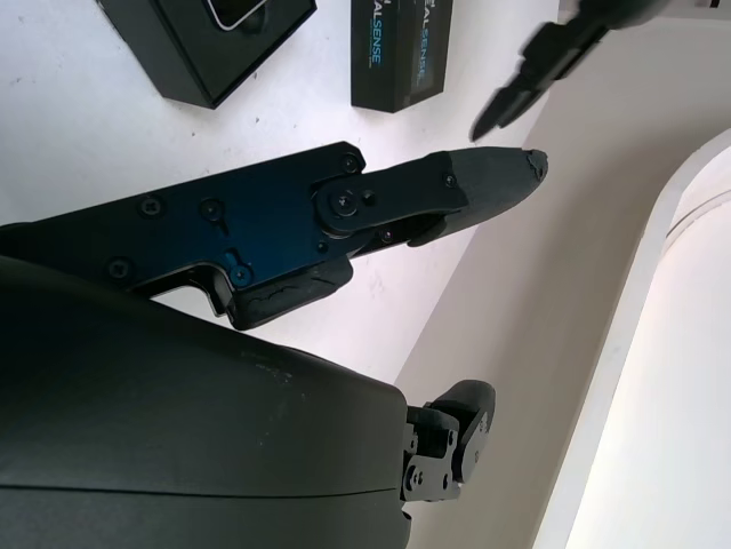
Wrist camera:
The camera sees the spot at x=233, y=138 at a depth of 26.4 centimeters.
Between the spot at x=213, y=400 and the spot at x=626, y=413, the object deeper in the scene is the spot at x=626, y=413.
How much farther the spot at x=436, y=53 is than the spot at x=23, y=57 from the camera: 19.3 centimeters.
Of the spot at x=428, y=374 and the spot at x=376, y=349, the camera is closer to the spot at x=376, y=349.
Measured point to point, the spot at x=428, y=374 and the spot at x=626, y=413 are 27.9 centimeters apart.
